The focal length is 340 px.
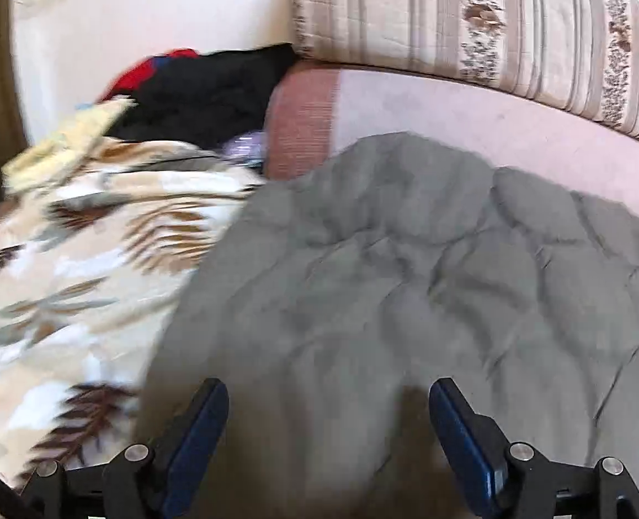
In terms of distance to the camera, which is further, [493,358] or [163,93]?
[163,93]

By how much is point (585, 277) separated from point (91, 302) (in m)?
0.41

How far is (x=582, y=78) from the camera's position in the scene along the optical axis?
14.57 inches

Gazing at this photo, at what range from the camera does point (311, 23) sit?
400 mm

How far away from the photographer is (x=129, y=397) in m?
0.21

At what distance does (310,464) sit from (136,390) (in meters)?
0.17

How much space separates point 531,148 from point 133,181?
0.57 m

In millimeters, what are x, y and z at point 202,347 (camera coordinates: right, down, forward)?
(-65, 48, 176)

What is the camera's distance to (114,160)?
0.48m

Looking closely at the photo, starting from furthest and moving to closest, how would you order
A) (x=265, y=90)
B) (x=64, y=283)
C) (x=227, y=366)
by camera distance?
(x=265, y=90) → (x=64, y=283) → (x=227, y=366)

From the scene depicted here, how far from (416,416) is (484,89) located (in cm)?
48.2

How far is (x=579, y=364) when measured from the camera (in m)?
0.12

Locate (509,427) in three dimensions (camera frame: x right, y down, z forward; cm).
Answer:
(7.6, 6.6, 10.8)

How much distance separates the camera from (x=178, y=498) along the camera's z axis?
0.06 m

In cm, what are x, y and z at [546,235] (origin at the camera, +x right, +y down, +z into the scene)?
(13.8, -1.8, 17.4)

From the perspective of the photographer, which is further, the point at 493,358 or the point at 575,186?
the point at 575,186

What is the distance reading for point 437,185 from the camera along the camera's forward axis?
21.4cm

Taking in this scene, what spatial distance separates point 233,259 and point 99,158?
0.47 m

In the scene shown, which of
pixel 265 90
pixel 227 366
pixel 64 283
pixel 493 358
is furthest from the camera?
pixel 265 90

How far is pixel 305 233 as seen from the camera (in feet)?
0.81

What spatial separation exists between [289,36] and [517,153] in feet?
1.62

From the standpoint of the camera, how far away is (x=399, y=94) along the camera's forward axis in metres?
0.42
